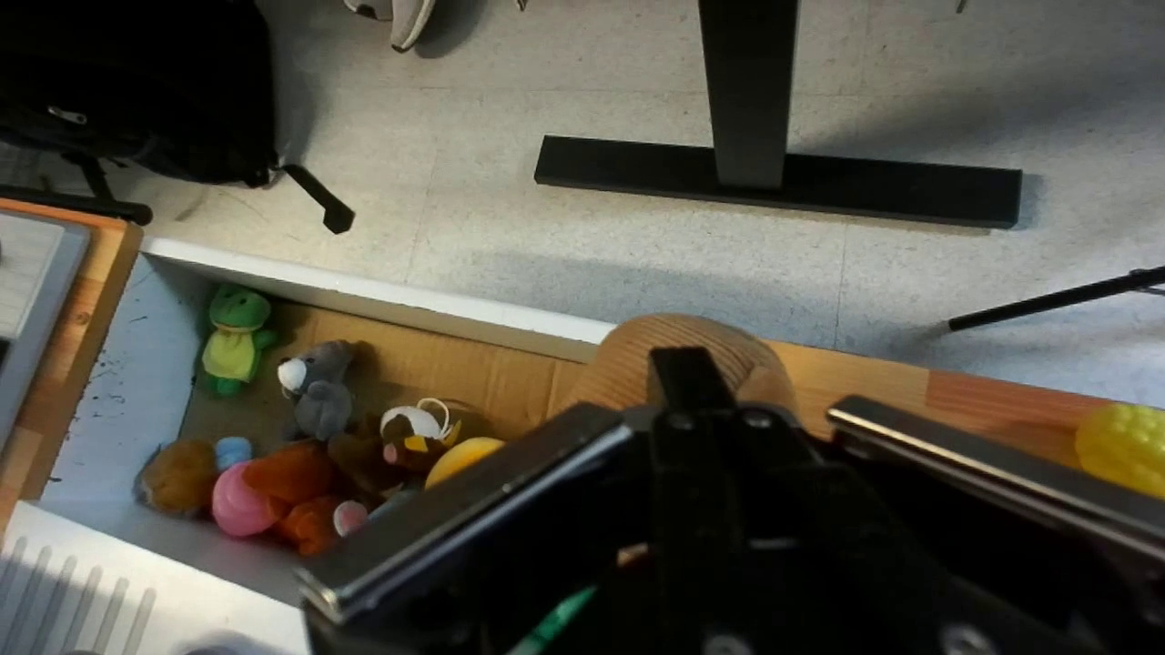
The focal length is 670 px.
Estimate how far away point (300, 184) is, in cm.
108.5
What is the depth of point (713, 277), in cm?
89.3
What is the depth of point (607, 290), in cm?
92.0
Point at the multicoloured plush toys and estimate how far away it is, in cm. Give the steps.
Position in the image: (289, 475)
Edges: (216, 521), (329, 492)
Size in pixels = √((329 - 216)² + (521 - 492)²) = 117 px
Actual size ≈ 7.2 cm
Depth = focal length × actual size / size in pixels = 670 × 7.2 / 117 = 41.2 cm
